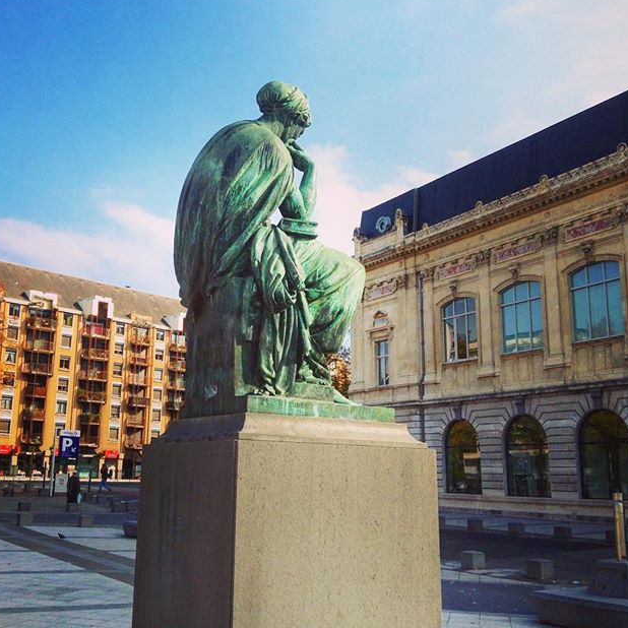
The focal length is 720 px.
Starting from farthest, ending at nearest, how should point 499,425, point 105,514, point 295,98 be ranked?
point 499,425 > point 105,514 > point 295,98

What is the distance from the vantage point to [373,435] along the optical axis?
398 centimetres

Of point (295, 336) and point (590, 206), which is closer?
point (295, 336)

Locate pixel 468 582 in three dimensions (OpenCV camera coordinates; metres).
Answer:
(2.50, 4.33, 11.58)

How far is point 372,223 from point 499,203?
36.0ft

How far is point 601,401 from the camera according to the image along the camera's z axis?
27.1 metres

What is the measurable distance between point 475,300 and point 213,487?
101ft

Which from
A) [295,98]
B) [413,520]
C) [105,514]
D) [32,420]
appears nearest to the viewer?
[413,520]

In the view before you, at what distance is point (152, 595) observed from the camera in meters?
3.84

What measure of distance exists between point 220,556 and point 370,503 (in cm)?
84

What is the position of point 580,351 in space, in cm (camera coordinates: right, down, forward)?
(1054, 147, 2834)

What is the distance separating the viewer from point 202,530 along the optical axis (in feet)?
11.5

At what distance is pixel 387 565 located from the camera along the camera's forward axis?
146 inches

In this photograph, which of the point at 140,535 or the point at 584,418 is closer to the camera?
the point at 140,535

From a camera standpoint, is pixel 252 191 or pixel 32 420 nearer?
pixel 252 191

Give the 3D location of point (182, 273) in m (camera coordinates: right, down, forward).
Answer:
(-0.82, -0.25, 4.49)

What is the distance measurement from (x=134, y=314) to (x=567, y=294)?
193 feet

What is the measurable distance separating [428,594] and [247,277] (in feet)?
6.46

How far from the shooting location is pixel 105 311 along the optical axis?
77.1 m

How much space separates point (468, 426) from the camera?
3281 centimetres

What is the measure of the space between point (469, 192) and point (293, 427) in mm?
33030

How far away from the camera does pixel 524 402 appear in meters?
30.1

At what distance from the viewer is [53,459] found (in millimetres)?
36256
